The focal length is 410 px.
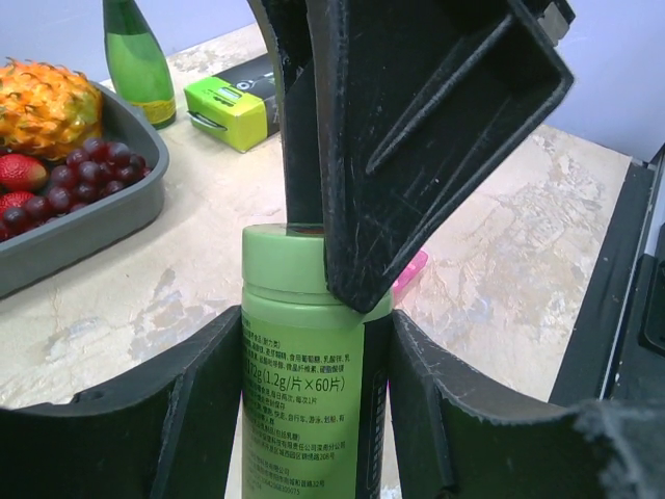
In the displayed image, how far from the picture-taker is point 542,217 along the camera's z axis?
470mm

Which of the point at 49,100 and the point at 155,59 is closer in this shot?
the point at 49,100

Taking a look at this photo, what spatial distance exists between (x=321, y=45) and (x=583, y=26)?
63.4cm

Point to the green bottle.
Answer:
(302, 417)

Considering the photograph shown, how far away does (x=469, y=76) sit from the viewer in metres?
0.10

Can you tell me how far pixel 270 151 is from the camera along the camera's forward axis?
1.686ft

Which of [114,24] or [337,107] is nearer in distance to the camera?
[337,107]

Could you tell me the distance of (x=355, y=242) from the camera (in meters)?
0.10

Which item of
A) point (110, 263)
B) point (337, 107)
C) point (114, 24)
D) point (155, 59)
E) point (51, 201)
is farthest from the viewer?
point (155, 59)

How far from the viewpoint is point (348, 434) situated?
120mm

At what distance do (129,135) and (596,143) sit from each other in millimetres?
633

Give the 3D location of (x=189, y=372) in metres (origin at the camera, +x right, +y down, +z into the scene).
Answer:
(-0.033, 0.026, 0.089)

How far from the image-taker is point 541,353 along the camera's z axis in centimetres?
35.0

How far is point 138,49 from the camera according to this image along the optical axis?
463 millimetres

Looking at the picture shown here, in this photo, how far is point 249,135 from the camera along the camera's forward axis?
50.0 centimetres

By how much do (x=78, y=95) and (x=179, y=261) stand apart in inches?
8.38

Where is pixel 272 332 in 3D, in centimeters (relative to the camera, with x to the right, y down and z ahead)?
(-1.8, 2.2, 11.3)
